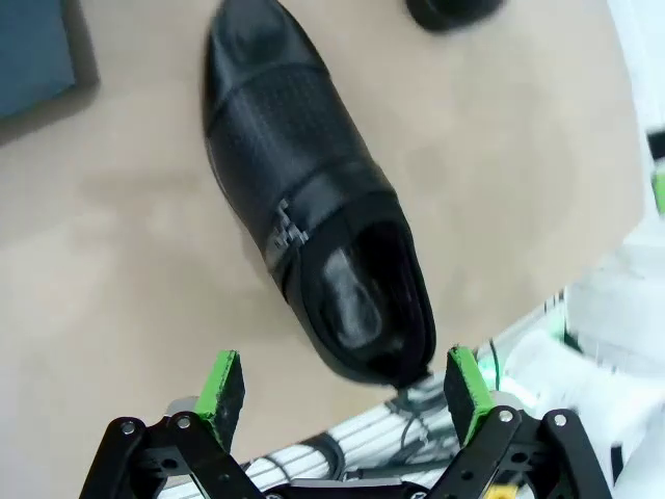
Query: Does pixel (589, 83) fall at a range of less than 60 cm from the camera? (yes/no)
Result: yes
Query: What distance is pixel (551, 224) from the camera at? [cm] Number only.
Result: 37.4
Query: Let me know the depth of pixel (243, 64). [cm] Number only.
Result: 19.9
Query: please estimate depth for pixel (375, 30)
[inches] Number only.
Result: 10.4
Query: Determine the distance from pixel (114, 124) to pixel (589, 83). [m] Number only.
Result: 0.533
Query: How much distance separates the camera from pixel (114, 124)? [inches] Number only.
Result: 8.2
